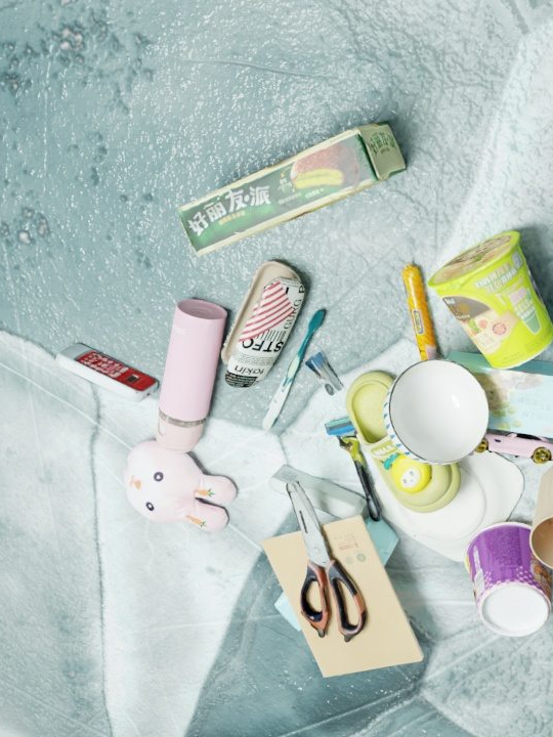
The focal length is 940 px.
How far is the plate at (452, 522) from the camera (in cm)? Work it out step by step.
Opposite edges: (375, 486), (524, 486)
Real size parallel to the image plane ≈ 18.4 cm
Apparent size = 524 - 375 = 149 px
Depth = focal length * real size / apparent size = 940 * 18.4 / 149 = 116.1 cm
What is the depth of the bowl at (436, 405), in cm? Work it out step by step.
Opposite edges: (383, 411), (489, 411)
Real size parallel to the image plane ≈ 11.8 cm
Apparent size = 489 - 383 = 106 px
Depth = focal length * real size / apparent size = 940 * 11.8 / 106 = 104.6 cm
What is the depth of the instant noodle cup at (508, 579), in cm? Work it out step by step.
Opposite edges: (509, 521), (509, 636)
Real size parallel to the image plane ≈ 13.7 cm
Apparent size = 636 - 521 = 115 px
Depth = focal length * real size / apparent size = 940 * 13.7 / 115 = 112.0 cm
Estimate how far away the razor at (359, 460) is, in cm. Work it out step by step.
Opposite edges: (332, 420), (381, 519)
Real size parallel to the image plane ≈ 14.0 cm
Apparent size = sqrt((381 - 332)^2 + (519 - 420)^2) = 110 px
Depth = focal length * real size / apparent size = 940 * 14.0 / 110 = 119.6 cm
